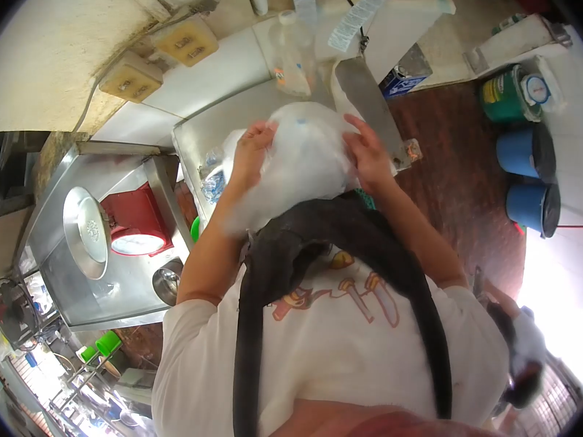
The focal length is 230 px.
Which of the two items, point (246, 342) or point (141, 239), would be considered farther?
point (141, 239)

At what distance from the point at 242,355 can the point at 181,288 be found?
0.792 feet

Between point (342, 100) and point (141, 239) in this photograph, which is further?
point (141, 239)

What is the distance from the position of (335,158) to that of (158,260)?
2.559ft

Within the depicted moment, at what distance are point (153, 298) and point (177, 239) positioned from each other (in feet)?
1.21

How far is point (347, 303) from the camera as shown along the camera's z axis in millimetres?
206

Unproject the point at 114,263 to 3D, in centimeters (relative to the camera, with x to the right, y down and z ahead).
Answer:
(-84.9, 21.3, 81.8)

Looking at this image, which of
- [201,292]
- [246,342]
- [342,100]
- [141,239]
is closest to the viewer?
[246,342]

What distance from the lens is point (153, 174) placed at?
2.210 feet

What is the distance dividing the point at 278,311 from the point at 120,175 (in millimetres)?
971

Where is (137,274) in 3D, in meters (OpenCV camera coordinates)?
(-0.684, 0.250, 0.808)

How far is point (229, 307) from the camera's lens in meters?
0.24

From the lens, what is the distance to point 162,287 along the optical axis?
0.73 meters

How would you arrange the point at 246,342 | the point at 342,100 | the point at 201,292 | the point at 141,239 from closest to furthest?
the point at 246,342, the point at 201,292, the point at 342,100, the point at 141,239

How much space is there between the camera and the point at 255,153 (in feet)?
1.25

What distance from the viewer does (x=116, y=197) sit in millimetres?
531

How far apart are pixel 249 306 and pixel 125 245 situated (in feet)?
2.20

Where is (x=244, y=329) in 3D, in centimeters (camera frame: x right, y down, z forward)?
(-4.7, 11.0, 20.0)

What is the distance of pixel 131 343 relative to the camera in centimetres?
199.2

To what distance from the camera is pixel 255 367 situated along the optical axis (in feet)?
0.54

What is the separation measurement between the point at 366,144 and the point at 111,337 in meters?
3.09

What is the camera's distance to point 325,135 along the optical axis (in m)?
0.30
